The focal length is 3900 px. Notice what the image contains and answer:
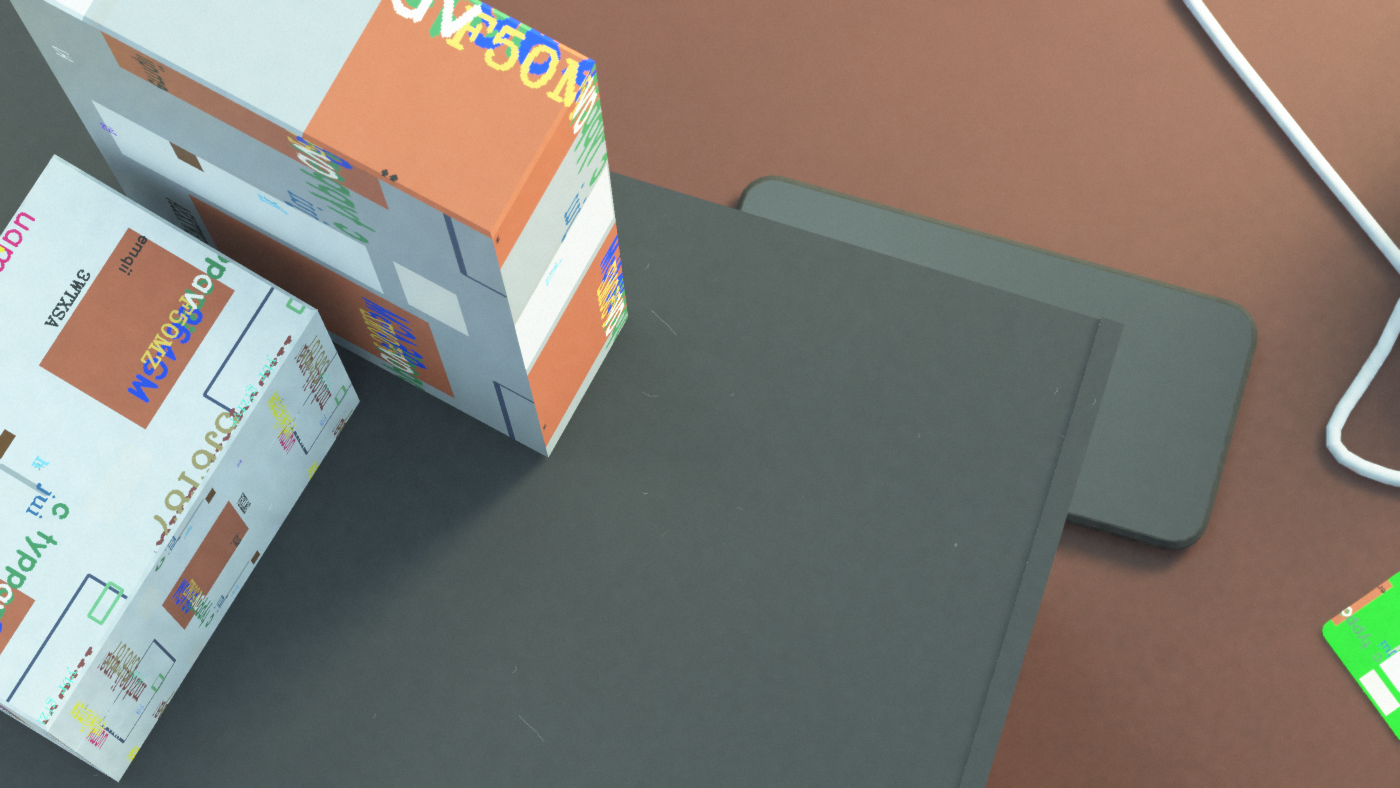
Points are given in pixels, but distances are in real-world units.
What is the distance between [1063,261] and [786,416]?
343mm

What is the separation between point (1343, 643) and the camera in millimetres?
1149

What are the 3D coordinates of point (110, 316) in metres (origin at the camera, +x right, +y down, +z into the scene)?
(-0.114, -0.015, 0.756)

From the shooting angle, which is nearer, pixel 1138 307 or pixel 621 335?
pixel 621 335

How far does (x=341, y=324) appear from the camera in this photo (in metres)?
0.815

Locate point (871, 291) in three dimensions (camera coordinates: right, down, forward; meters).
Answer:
(0.037, -0.022, 0.844)

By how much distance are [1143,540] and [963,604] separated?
0.329m

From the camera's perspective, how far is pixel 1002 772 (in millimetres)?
1143

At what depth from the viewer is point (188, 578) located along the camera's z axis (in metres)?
0.780

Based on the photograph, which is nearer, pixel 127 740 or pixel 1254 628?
pixel 127 740

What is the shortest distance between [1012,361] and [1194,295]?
334mm

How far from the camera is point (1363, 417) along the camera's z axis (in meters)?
1.164

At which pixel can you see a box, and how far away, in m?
(138, 454), 0.750 m

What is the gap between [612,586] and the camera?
83.1cm

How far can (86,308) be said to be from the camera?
0.756 meters

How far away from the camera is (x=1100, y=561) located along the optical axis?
45.50 inches

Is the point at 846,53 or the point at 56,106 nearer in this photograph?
the point at 56,106

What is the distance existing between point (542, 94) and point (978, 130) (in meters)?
0.539
